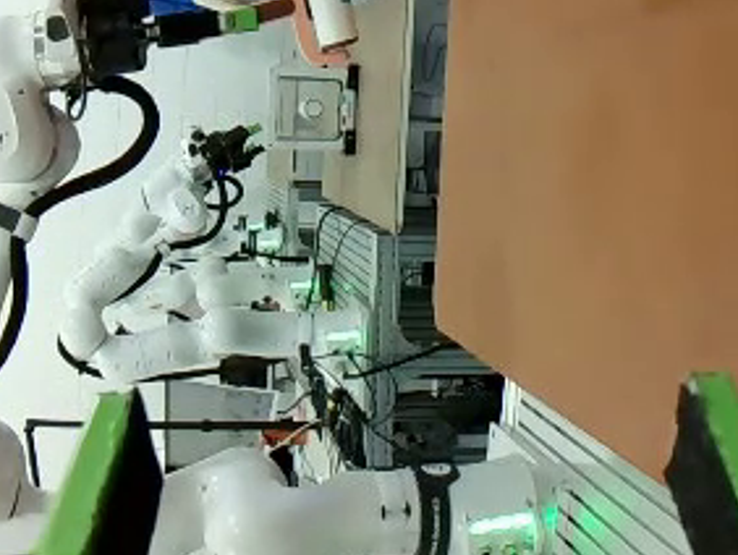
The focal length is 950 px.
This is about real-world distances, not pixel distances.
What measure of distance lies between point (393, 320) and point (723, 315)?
4.386 feet

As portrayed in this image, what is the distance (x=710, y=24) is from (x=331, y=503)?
2.097 ft

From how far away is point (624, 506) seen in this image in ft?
2.92

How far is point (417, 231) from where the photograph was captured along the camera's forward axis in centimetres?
194.1

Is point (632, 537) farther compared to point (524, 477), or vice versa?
point (524, 477)

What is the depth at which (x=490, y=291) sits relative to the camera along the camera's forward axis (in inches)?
47.95

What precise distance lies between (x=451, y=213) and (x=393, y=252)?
1.704 ft

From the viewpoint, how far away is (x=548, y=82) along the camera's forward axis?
40.42 inches

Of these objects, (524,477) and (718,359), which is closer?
(718,359)

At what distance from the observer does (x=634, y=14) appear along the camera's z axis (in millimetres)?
801

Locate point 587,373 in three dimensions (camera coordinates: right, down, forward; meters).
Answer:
(0.207, 0.094, 0.888)

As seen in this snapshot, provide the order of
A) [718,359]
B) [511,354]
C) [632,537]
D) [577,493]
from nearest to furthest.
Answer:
1. [718,359]
2. [632,537]
3. [577,493]
4. [511,354]

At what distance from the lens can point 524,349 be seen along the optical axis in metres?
1.07

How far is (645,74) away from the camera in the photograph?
78.3 cm

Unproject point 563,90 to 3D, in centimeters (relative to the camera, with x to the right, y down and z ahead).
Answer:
(20.7, -19.7, 97.7)

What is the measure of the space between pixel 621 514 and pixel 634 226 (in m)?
0.29

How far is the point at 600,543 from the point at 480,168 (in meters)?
0.56

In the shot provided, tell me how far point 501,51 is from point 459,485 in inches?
21.54

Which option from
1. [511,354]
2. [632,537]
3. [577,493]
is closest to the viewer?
[632,537]

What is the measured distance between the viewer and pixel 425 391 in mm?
2054

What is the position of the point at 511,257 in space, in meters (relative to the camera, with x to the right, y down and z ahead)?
(0.172, -0.023, 1.136)

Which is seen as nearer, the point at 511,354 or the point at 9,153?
the point at 9,153

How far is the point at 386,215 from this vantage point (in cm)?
199.7
